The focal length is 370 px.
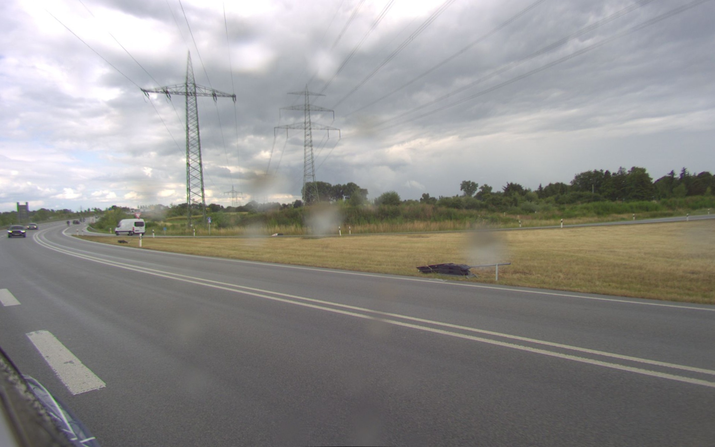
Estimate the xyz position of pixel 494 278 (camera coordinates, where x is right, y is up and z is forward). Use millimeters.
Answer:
(4133, -1582, 10774)

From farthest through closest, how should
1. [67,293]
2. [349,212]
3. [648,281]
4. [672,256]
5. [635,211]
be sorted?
[635,211] → [349,212] → [672,256] → [648,281] → [67,293]

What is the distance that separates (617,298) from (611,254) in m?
10.3

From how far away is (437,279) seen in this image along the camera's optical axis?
1016cm

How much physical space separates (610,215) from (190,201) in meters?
78.8

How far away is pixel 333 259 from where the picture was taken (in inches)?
679

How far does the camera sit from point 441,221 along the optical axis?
56.7 m

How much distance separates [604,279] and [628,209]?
7875 cm

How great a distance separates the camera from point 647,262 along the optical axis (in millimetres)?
12579

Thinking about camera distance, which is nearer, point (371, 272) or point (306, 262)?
point (371, 272)

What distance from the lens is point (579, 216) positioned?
67283 millimetres

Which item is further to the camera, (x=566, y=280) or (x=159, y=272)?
(x=159, y=272)

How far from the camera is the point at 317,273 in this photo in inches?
477

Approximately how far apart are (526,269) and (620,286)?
3.13 metres

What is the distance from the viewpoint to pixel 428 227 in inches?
2178

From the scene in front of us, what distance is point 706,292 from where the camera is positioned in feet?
26.3

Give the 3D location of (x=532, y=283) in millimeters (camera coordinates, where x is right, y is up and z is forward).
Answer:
(4654, -1524, 9577)

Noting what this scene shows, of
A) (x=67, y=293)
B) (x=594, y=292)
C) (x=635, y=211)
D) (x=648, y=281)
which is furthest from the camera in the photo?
(x=635, y=211)

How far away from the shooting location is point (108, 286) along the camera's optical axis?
9861 mm

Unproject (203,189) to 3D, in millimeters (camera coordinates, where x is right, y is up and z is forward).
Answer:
(-28135, 6044, 70337)

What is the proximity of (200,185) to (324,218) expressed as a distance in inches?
981

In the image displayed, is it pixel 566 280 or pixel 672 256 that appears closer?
pixel 566 280

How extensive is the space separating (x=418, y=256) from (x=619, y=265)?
7.64m
